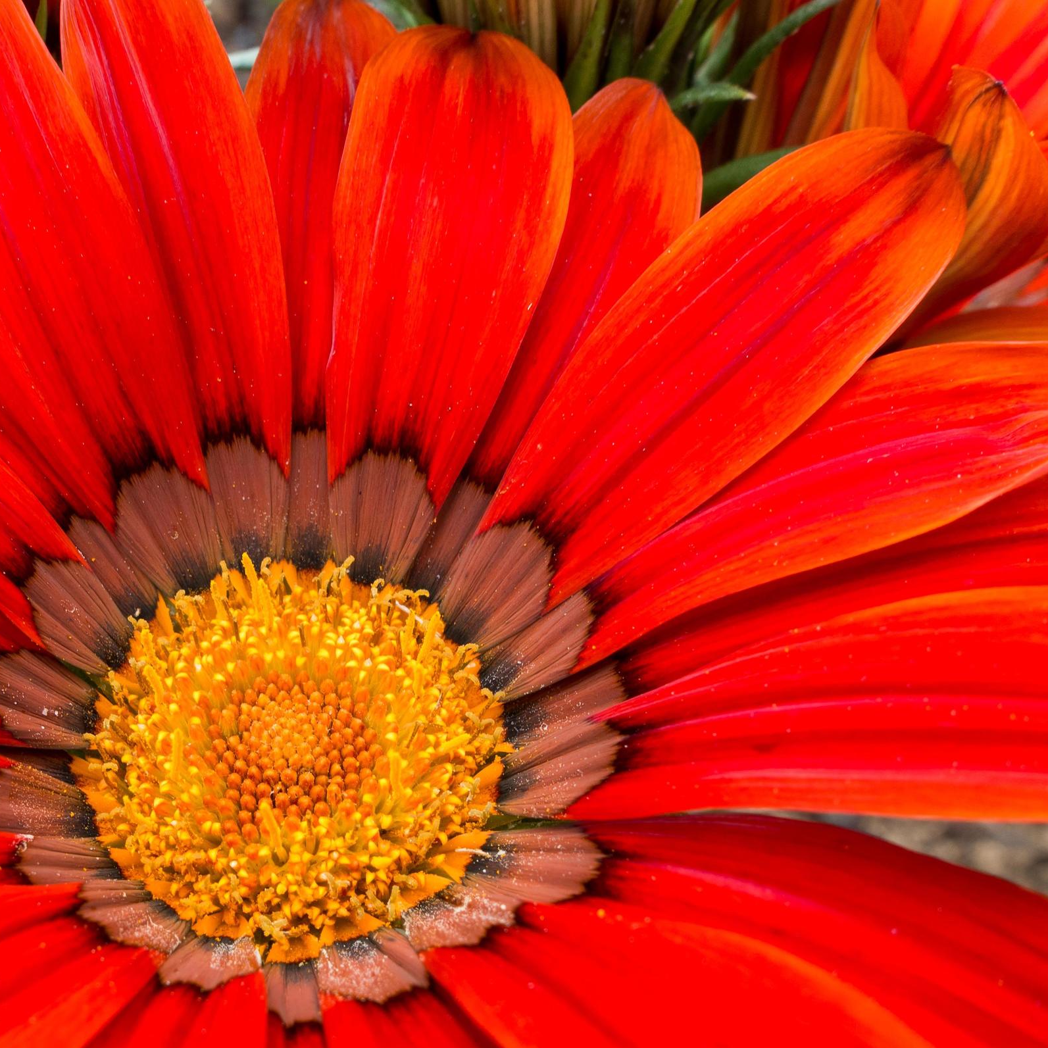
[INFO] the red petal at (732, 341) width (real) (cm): 1.0
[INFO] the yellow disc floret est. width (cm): 2.0
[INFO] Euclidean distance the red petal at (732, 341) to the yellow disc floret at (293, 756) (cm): 3.1
